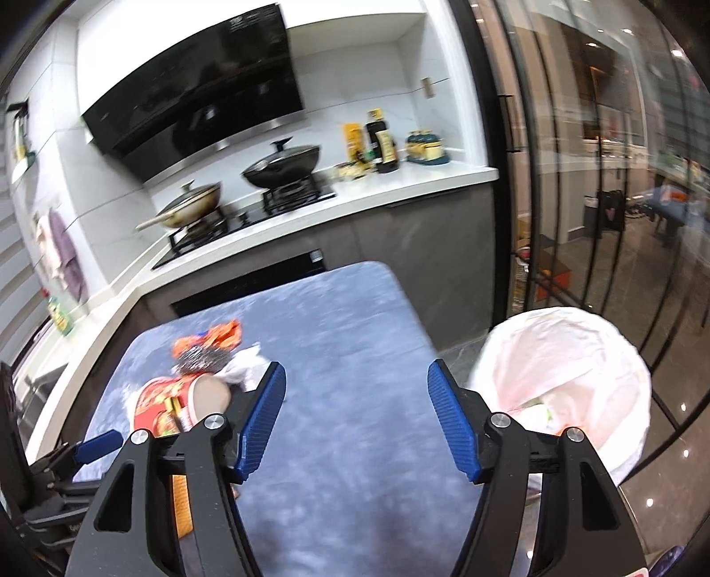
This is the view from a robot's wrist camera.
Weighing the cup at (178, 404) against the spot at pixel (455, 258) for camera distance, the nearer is the cup at (178, 404).
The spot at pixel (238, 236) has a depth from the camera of 78.4 cm.
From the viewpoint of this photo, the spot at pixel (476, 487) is 18.6 cm away.
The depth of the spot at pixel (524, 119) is 54.5 cm.
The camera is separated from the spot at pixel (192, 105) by 79.0 cm.
